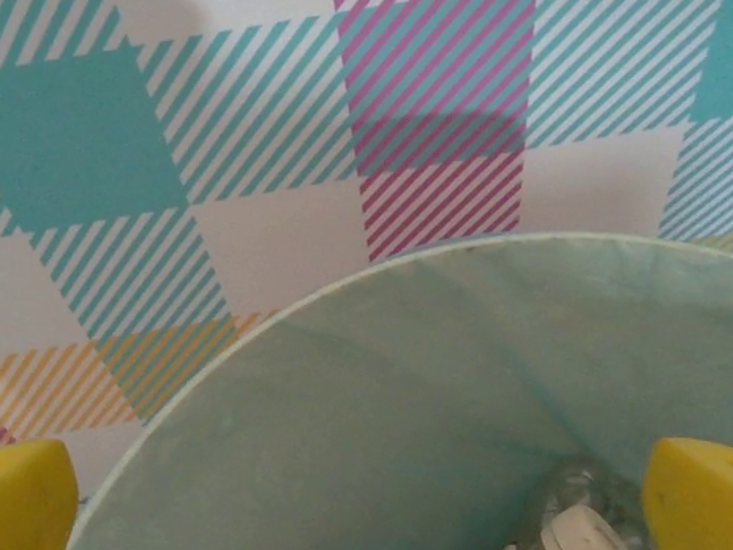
### How far off is the bag at pixel x=332, y=410 from the white cap at pixel x=588, y=549?
About 0.114 m.

### How much further from the camera does the white cap at pixel x=588, y=549 appear to be than the bag at pixel x=332, y=410?
About 0.033 m.

### At what distance from the camera does point x=297, y=49 appear?
About 0.264 m.

### How far does point x=342, y=329 lie from the point of view of this shot?
About 0.198 m.

### Between point x=324, y=3 and point x=574, y=86, which is further from where the shot was taken?
Point x=574, y=86.

### At what distance from the camera does point x=108, y=188 appear?
About 0.300 m.

